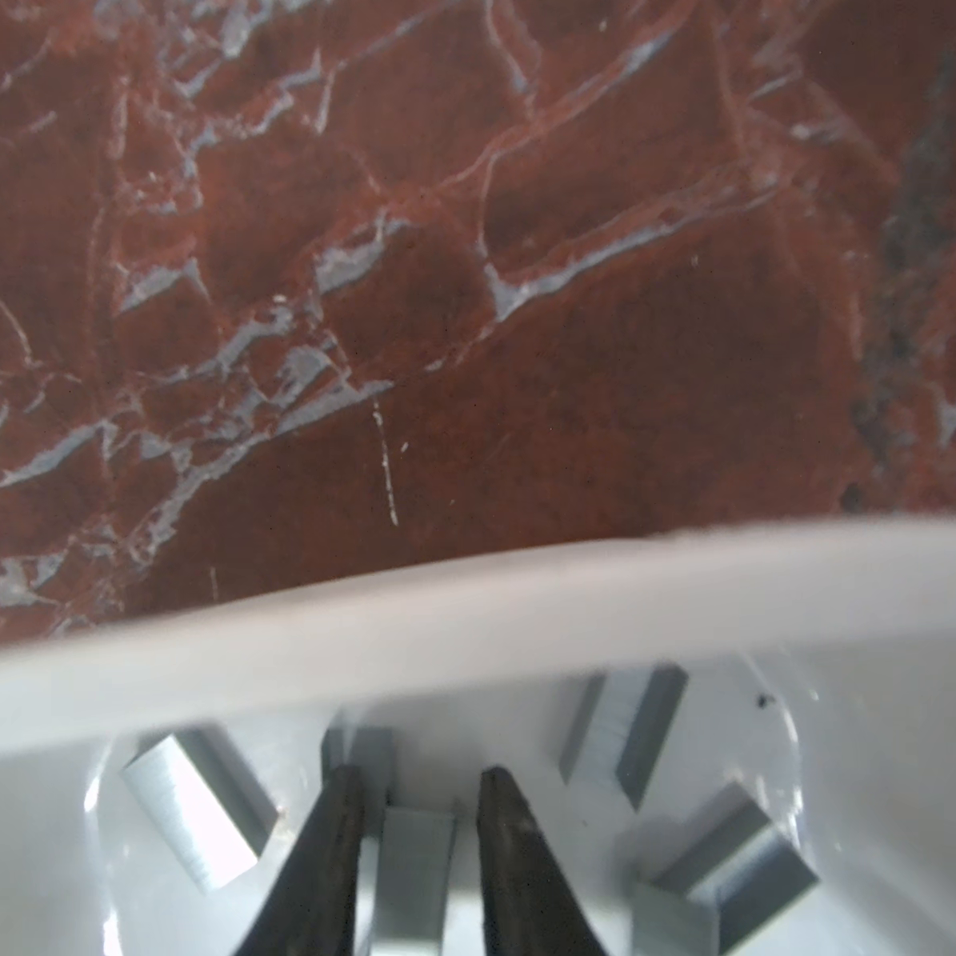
[request] How much do I need to move up or down, in my own frame, to center the gripper on the staples?
[reply] Down 0.5 cm
[request] The staples: left or right of the hand?
[reply] Left
[request] Let me know the depth of the staples.
[reply] 9.6 cm
